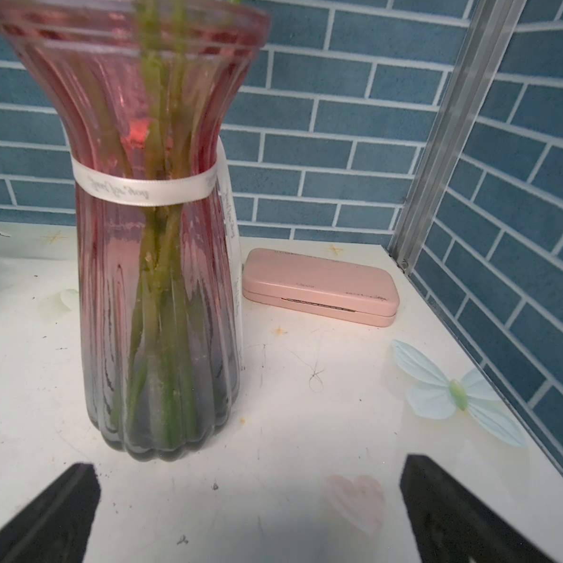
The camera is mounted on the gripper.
- alignment offset from the gripper's centerline to the purple-pink vase @ x=161, y=290 (mm): left 38, up 20
- the purple-pink vase @ x=161, y=290 approach depth from the fingertips (mm): 71
